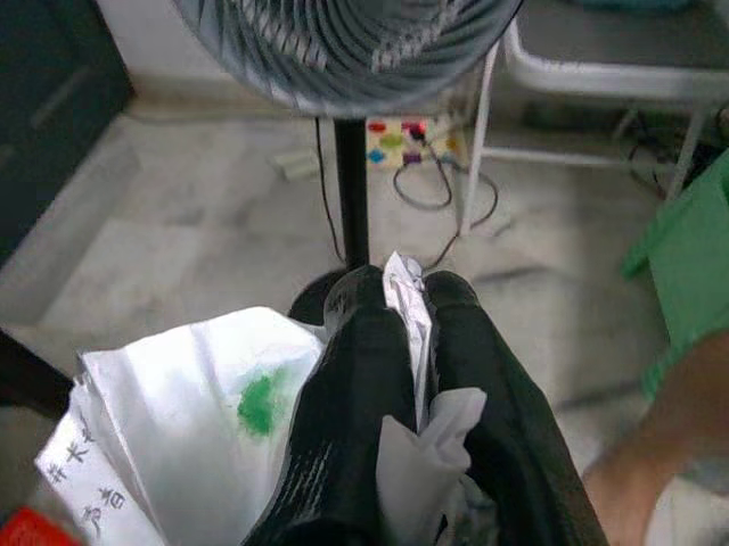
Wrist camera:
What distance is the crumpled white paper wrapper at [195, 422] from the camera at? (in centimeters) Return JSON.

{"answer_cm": 8.4}

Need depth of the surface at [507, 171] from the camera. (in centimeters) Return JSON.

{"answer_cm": 111.1}

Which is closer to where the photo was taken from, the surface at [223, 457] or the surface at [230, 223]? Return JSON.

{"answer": "surface at [223, 457]"}

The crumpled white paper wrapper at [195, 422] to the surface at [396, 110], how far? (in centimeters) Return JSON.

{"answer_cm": 33.3}

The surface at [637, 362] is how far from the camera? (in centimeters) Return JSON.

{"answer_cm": 84.3}

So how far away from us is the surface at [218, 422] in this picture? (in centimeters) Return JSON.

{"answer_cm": 8.6}

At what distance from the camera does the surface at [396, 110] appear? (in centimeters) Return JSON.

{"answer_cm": 37.3}

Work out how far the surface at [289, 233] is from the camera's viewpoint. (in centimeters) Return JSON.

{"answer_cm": 101.4}

